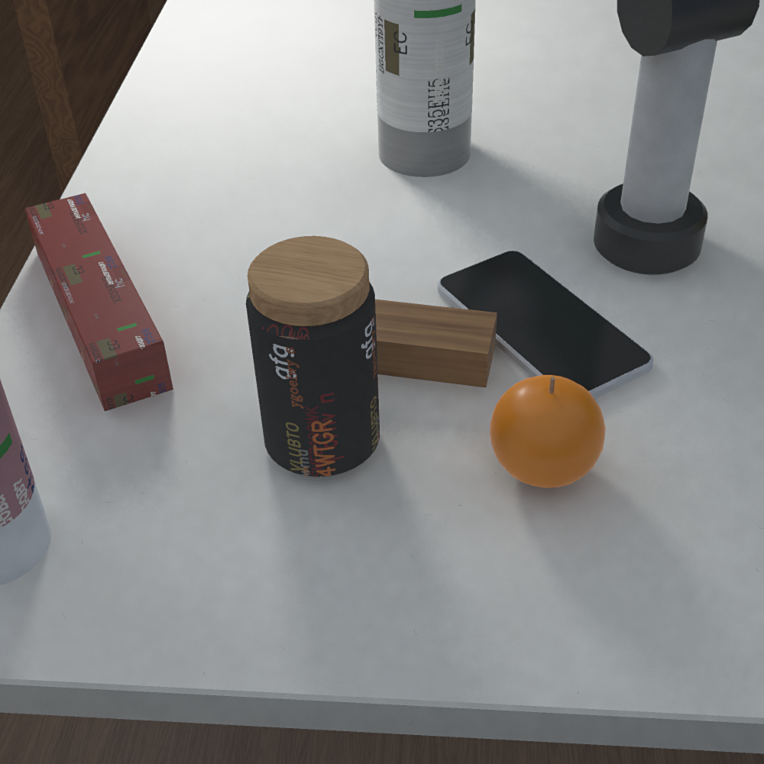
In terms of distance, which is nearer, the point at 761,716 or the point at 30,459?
the point at 761,716

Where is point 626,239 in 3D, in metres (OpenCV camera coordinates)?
(0.169, -0.098, 0.757)

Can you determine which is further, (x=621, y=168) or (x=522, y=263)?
(x=621, y=168)

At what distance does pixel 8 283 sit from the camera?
6.750 ft

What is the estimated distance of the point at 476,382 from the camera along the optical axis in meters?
0.688

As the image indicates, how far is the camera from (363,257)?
57.8cm

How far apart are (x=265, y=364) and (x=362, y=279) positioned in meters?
0.070

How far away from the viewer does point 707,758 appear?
51.43 inches

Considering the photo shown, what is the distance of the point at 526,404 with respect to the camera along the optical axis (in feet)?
1.949

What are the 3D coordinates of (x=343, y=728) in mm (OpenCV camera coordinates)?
(-19, 171, 543)

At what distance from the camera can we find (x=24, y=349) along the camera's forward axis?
2.390 ft

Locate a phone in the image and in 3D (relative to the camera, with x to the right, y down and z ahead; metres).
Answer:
(546, 324), at (0.108, -0.038, 0.722)

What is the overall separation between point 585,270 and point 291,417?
282 millimetres

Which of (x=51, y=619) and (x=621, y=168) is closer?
(x=51, y=619)

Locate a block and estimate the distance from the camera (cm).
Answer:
[435, 342], 68.0 cm

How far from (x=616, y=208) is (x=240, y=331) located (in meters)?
0.277

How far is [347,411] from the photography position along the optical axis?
600mm

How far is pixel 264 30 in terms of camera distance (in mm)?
1092

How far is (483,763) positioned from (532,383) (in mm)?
838
